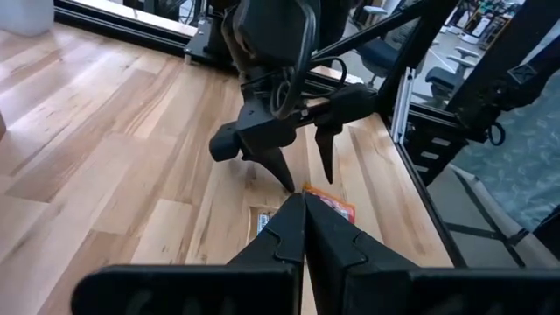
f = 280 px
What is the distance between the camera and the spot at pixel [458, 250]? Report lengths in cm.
36.8 cm from the camera.

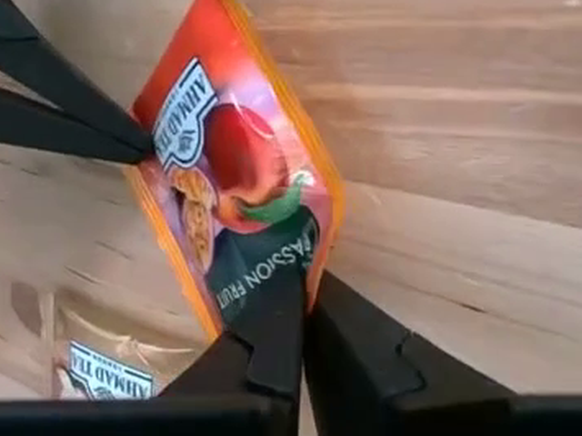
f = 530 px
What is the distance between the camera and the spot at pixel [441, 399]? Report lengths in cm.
5.8 cm from the camera.

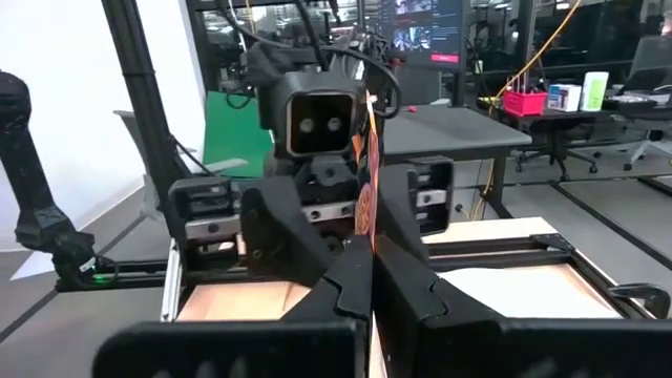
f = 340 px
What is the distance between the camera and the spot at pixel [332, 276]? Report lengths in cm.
7.5 cm from the camera.

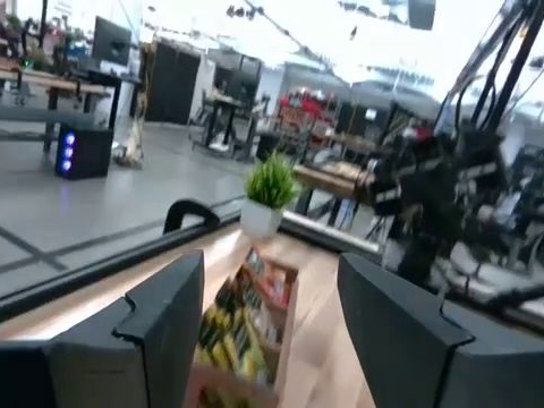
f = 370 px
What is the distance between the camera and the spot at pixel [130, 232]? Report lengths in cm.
247.7 cm from the camera.

